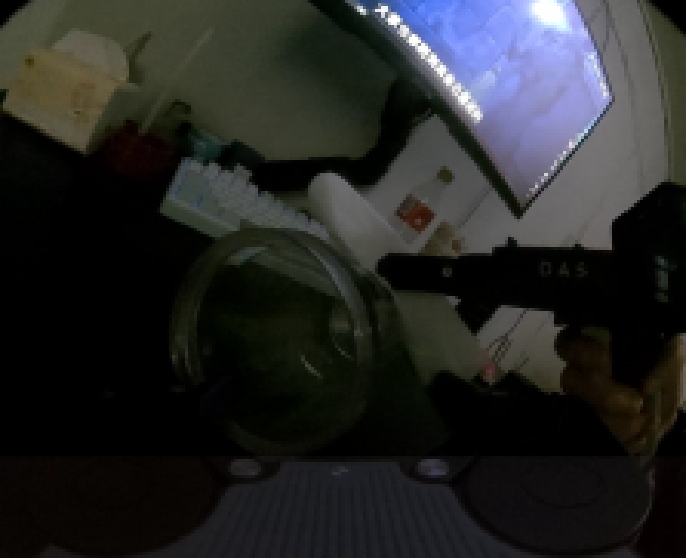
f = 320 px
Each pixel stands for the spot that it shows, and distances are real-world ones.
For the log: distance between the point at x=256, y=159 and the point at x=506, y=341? 41.5 inches.
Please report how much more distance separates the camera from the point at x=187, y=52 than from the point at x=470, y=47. 2.6 inches.
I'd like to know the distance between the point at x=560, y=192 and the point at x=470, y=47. 30.6 inches.
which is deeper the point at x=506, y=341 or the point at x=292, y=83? The point at x=506, y=341.
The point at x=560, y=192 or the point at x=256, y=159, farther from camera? The point at x=560, y=192.
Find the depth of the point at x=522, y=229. 35.2 inches.
